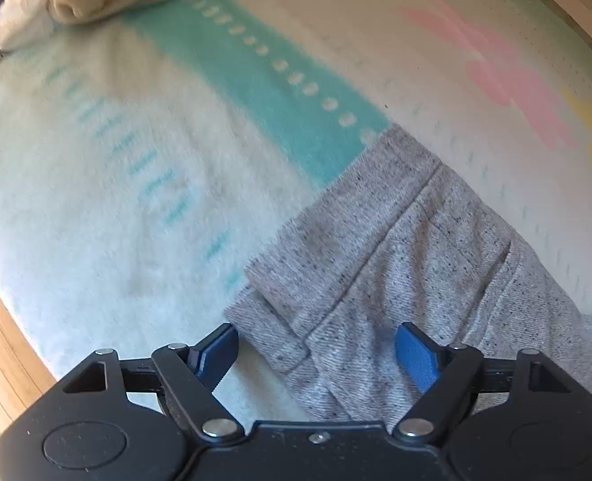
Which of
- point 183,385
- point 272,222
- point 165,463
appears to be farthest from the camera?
point 272,222

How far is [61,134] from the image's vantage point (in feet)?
0.509

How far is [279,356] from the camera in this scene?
13.7 cm

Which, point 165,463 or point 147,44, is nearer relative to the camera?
point 165,463

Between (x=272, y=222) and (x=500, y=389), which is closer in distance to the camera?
(x=500, y=389)

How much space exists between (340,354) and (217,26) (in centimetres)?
23.7

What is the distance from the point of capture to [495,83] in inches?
11.16

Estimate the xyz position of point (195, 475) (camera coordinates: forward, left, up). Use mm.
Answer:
(47, 19, -42)

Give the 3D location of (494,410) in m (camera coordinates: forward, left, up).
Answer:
(0.057, -0.044, -0.038)

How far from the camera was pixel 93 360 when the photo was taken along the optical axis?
8.2 cm

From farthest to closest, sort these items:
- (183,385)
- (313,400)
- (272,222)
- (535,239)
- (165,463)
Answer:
(535,239)
(272,222)
(313,400)
(183,385)
(165,463)

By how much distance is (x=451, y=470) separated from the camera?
0.147 feet

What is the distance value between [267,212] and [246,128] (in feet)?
0.179

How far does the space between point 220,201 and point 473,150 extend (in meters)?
0.198

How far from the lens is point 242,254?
6.42 inches

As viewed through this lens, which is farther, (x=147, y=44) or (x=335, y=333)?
(x=147, y=44)

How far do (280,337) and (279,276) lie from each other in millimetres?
26

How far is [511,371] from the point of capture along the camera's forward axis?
0.078 meters

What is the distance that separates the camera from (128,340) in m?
0.136

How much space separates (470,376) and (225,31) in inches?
10.07

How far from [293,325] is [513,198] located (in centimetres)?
21.7

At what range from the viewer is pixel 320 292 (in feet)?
0.471

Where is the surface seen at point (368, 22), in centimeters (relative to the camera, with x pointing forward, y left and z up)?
(25.7, -6.3, 20.3)
